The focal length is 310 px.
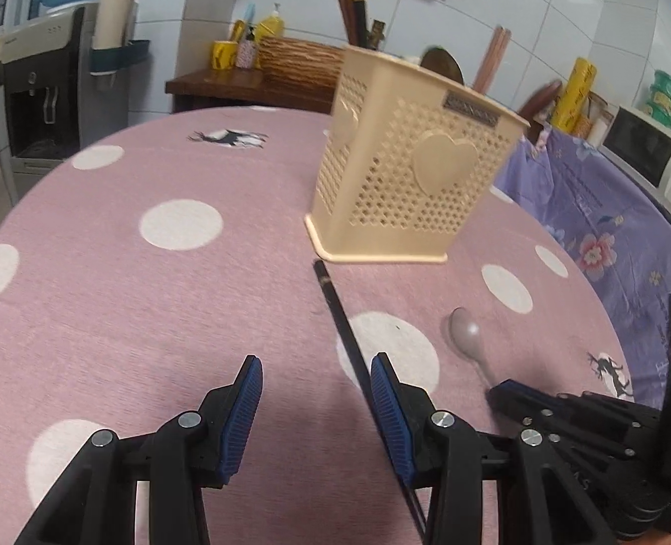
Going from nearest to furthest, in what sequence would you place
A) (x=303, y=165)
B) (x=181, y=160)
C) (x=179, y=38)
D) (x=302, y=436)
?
(x=302, y=436), (x=181, y=160), (x=303, y=165), (x=179, y=38)

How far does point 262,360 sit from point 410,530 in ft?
0.406

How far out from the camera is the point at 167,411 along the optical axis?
12.3 centimetres

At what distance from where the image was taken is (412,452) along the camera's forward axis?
0.065 meters

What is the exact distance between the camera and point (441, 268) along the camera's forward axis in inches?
10.83

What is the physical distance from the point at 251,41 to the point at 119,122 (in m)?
0.503

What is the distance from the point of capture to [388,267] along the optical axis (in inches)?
9.94

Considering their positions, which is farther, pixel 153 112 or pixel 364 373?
pixel 153 112

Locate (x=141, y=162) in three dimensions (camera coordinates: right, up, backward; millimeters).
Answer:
(-214, 126, -278)

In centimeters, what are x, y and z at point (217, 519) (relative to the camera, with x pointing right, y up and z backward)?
(-5.0, -10.8, -9.5)

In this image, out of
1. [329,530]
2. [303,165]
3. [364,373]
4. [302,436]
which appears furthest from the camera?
[303,165]

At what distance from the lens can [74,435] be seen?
93mm

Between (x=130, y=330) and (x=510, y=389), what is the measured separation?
0.236m

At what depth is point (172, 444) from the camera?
0.061 meters

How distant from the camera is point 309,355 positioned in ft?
0.567

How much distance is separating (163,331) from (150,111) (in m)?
0.891

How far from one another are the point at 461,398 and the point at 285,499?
126mm

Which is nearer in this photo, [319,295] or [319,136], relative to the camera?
[319,295]

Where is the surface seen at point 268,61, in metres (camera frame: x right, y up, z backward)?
(-0.171, 0.575, -0.677)

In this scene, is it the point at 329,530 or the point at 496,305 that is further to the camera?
the point at 496,305

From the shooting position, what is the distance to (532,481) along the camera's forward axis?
0.154 feet

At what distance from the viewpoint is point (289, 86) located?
0.713 m

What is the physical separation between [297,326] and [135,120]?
95.0 centimetres
